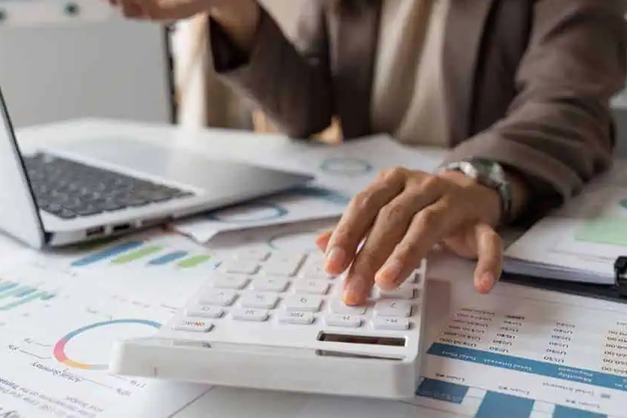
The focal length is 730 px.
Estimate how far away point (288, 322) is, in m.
0.344
